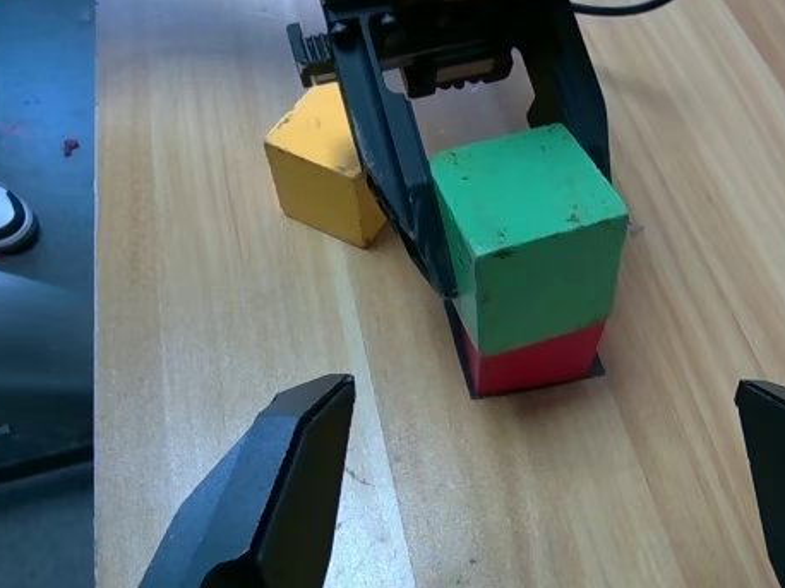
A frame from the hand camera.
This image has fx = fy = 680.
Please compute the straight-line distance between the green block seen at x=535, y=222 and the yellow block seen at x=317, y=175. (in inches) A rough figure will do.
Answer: 4 inches
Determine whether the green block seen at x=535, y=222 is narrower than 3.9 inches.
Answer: Yes
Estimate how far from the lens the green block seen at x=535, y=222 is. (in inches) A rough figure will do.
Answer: 6 inches
